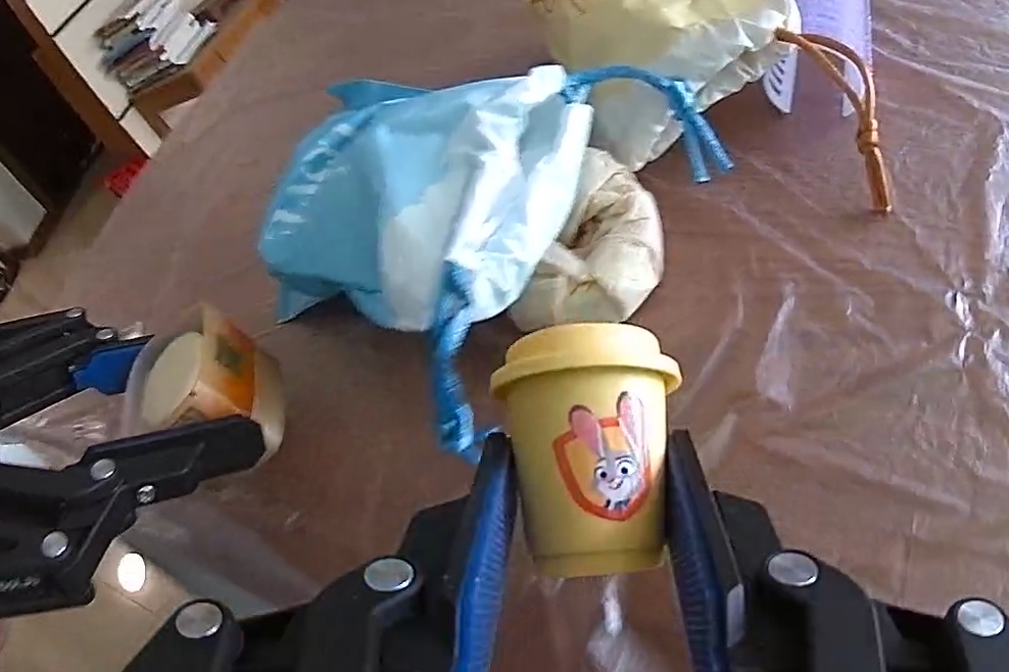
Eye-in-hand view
**Question:** Is the breadth of the yellow cup at (583,390) smaller than 1.1 centimeters? Yes or no?
**Answer:** No

**Question:** Range to the blue drawstring bag at (419,205)? Round it.
**Answer:** About 16 centimeters

**Question:** I need the length of the yellow cup at (583,390). Round it.
**Answer:** About 4 centimeters

